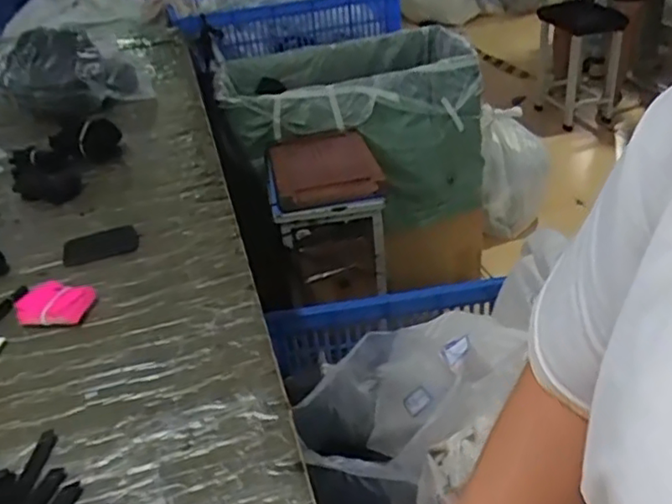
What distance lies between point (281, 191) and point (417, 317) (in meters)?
0.483

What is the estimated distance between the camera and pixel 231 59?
1.747m

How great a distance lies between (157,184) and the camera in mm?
928

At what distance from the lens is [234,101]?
1495 millimetres

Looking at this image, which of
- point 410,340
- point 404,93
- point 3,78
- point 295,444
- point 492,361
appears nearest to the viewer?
point 295,444

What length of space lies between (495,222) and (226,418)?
1.731m

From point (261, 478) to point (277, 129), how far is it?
1.154 metres

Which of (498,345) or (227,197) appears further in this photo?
(227,197)

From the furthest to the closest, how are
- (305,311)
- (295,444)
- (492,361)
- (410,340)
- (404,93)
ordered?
1. (404,93)
2. (305,311)
3. (410,340)
4. (492,361)
5. (295,444)

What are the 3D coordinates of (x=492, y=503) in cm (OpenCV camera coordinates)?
(8.8, 14.2, 35.5)

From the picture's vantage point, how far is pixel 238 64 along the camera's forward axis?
5.785ft

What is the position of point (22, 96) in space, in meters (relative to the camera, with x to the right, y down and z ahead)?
(-0.578, -0.287, 1.176)

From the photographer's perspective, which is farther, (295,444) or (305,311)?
(305,311)

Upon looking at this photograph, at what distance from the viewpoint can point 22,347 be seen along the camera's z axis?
0.635 m

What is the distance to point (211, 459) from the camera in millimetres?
493

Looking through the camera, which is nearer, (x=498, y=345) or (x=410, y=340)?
(x=498, y=345)

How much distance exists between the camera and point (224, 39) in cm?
180.1

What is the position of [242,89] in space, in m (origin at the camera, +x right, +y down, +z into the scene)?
(-0.253, -0.441, 1.721)

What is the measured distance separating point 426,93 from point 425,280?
64.7cm

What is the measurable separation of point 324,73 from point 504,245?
2.639 ft

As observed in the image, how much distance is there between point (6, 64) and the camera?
3.813ft

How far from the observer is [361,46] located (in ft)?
6.209

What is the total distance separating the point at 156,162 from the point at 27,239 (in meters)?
0.240
